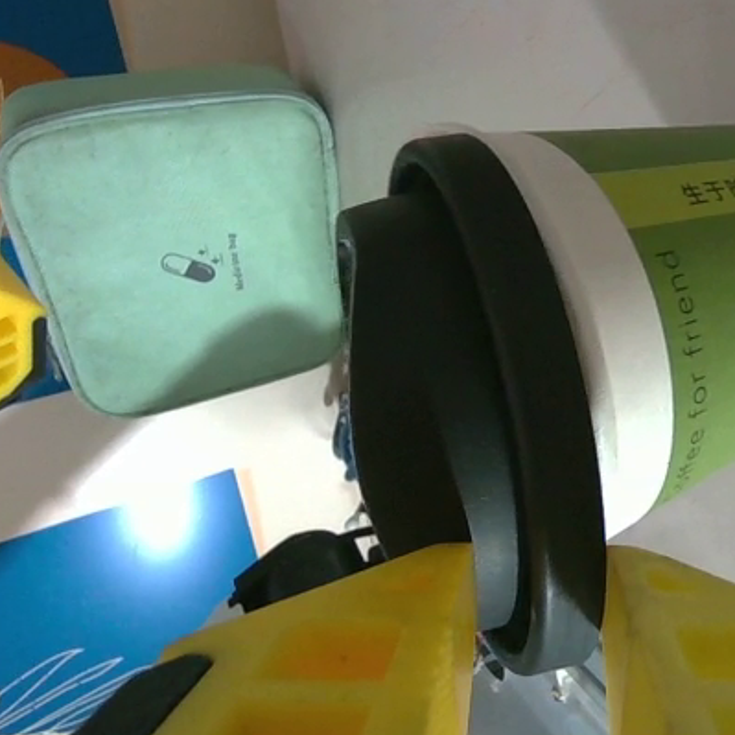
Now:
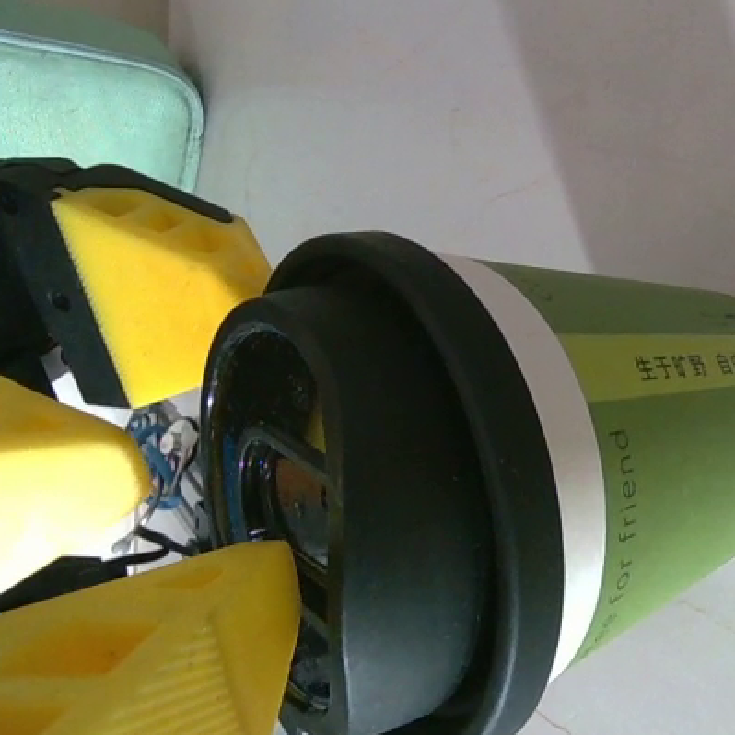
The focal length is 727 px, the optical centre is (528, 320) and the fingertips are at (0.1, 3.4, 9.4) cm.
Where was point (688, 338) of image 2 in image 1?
out of view
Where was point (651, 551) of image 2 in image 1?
[728, 366]
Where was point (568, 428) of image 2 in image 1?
[602, 252]
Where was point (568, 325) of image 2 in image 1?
[605, 165]
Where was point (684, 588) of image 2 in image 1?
out of view
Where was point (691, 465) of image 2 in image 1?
out of view
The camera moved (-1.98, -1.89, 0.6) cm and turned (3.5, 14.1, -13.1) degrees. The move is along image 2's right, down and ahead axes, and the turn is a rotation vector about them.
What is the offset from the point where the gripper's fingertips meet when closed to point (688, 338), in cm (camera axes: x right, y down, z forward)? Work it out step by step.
Same point in image 1: out of view, so can't triangulate
Estimated depth ≈ 14.0 cm
Right of the camera = (x - centre x) * depth / focal length = (688 - 528) * 14.0 / 727 = 3.1 cm
Down from the camera = (y - centre y) * depth / focal length = (338 - 320) * 14.0 / 727 = 0.3 cm
From the fingertips = (right, down, depth) - fingertips = (3.1, 0.3, 14.0) - (0.1, 3.4, 9.4) = (3.0, -3.1, 4.6) cm
Would the fingertips close on that exact spot? no
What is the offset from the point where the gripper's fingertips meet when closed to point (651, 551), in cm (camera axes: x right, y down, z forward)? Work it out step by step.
Same point in image 1: (728, 366)
Lens distortion: small
Without the rotation = (728, 366) rotated by (-3.5, -14.1, 13.1) degrees = (526, 431)
Disparity in x = 526 - 651 = -125 px
Pixels from centre = 526 - 528 = -2 px
Depth = (focal length * move right - pixels from centre * move ahead) / disparity = (727 * (-1.98) - (-2) * 0.6) / (-125) = (-1439.46 - (-1.2)) / (-125) = -1438.26 / (-125) = 11.5 cm
Right of the camera = (x - centre x) * depth / focal length = (651 - 528) * 11.5 / 727 = 1.9 cm
Down from the camera = (y - centre y) * depth / focal length = (551 - 320) * 11.5 / 727 = 3.7 cm
From the fingertips = (right, down, depth) - fingertips = (1.9, 3.7, 11.5) - (0.1, 3.4, 9.4) = (1.8, 0.3, 2.1) cm
Would the fingertips close on that exact spot? no
